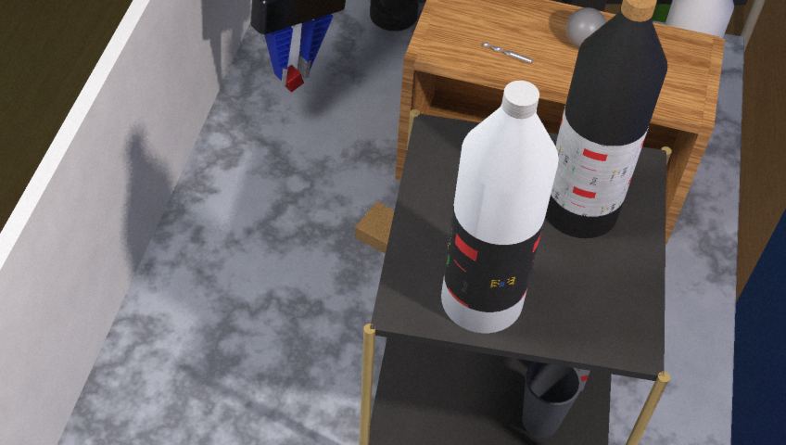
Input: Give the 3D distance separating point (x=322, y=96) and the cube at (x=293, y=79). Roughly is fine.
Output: 0.2 m
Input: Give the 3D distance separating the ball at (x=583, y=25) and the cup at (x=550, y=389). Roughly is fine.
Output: 0.5 m
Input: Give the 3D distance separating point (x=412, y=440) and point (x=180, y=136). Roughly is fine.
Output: 0.6 m
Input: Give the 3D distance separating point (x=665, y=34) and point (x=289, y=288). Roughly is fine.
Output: 0.6 m
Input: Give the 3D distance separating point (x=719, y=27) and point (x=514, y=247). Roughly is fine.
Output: 0.7 m
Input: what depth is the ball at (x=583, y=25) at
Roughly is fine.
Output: 1.5 m
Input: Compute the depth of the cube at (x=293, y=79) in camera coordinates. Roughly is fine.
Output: 1.6 m
